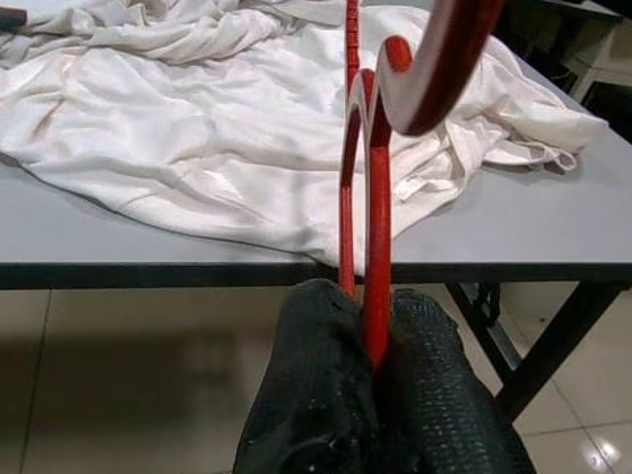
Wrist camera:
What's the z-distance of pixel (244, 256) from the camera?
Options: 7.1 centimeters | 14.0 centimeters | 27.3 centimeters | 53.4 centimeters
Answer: 27.3 centimeters
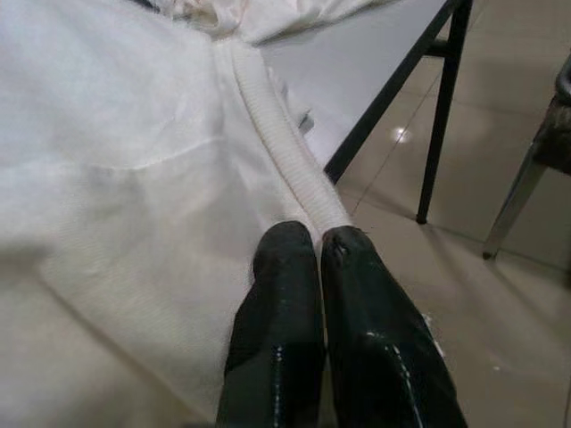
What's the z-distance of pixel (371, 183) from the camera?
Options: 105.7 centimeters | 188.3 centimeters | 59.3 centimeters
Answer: 105.7 centimeters
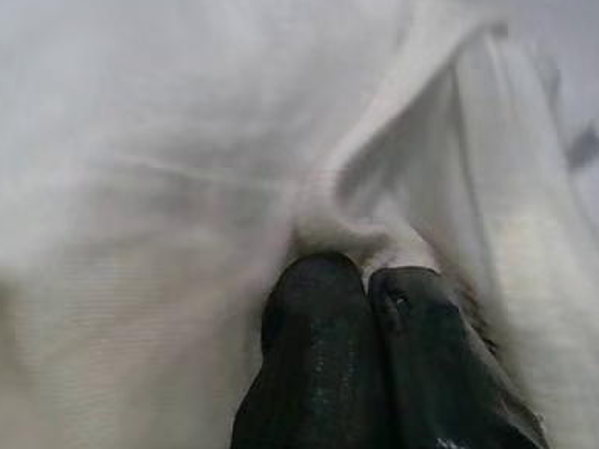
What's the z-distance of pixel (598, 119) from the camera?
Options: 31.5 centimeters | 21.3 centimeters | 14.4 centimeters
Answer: 14.4 centimeters
